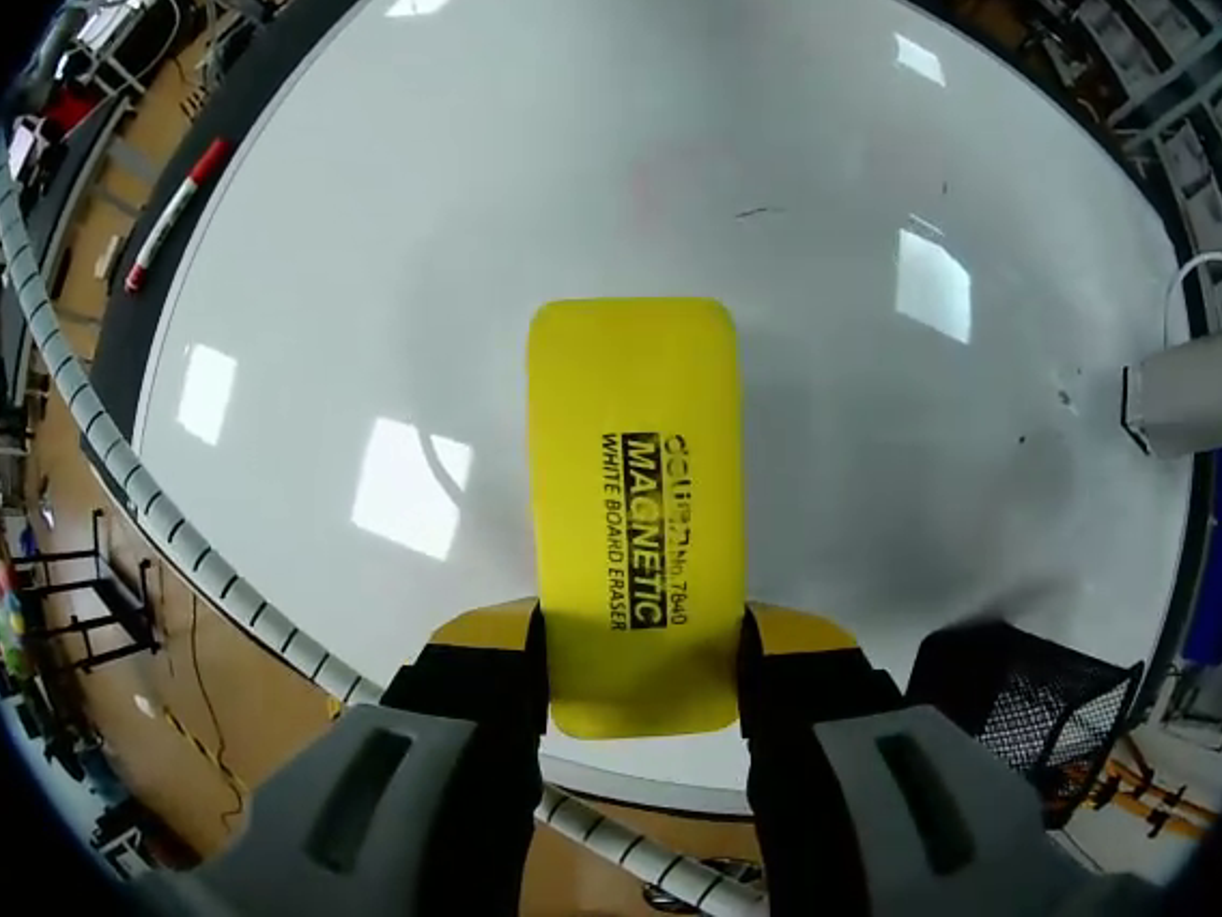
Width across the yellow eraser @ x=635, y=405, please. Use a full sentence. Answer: The true width of the yellow eraser @ x=635, y=405 is 4.3 cm.
